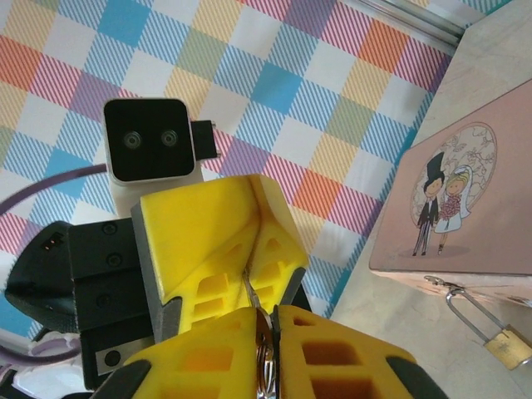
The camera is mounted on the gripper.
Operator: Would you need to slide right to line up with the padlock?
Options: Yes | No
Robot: Yes
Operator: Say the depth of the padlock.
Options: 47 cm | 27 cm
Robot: 27 cm
